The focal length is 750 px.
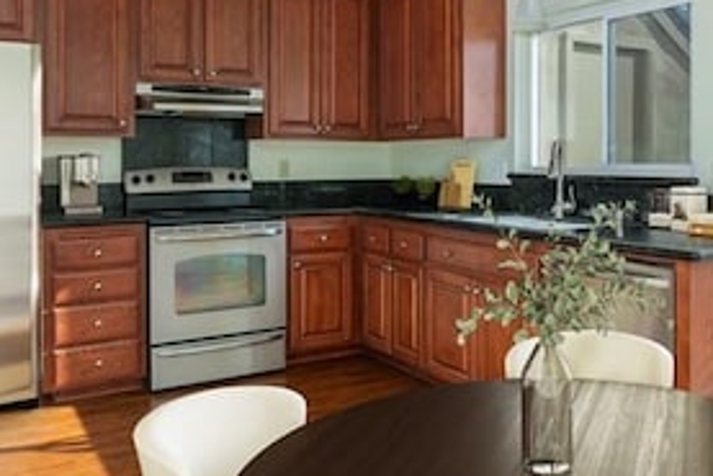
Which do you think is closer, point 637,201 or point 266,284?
point 637,201

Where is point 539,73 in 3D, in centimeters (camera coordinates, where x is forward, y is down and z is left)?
(422, -97, -107)

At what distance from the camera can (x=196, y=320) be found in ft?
13.7

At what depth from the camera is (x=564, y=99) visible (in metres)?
4.12

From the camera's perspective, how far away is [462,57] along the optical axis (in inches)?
163

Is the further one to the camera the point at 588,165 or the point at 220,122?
the point at 220,122

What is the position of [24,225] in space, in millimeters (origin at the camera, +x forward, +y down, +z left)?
(3666, -83, 1583)

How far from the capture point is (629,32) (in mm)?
3685

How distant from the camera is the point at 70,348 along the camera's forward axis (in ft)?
12.8

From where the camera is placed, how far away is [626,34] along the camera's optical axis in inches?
146

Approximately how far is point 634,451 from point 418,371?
2.85 meters

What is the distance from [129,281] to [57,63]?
124cm

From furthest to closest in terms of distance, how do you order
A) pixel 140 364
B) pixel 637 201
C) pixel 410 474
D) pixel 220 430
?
pixel 140 364
pixel 637 201
pixel 220 430
pixel 410 474

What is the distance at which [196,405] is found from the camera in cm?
159

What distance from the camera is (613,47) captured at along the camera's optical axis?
3762 mm

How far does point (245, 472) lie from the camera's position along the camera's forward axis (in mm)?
1339

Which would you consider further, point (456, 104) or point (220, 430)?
point (456, 104)

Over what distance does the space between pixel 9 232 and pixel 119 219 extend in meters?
0.53

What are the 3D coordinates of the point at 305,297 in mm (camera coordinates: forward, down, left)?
(4507, 325, 297)

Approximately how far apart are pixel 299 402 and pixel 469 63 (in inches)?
116

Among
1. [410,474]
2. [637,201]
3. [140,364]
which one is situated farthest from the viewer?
[140,364]

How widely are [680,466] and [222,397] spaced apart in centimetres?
89

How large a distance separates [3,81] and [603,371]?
9.84 feet
